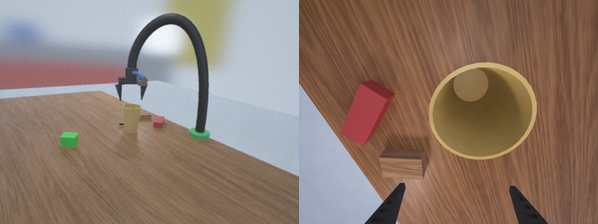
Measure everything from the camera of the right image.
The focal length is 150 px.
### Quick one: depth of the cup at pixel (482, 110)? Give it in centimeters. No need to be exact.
Approx. 19 cm.

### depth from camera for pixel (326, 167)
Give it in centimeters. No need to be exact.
Approx. 137 cm.

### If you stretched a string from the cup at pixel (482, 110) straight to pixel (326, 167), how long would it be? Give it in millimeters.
Approx. 1754 mm.

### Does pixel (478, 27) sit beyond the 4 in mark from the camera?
Yes.

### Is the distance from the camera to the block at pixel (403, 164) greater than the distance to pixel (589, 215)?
No.

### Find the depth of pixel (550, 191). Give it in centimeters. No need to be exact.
Approx. 28 cm.

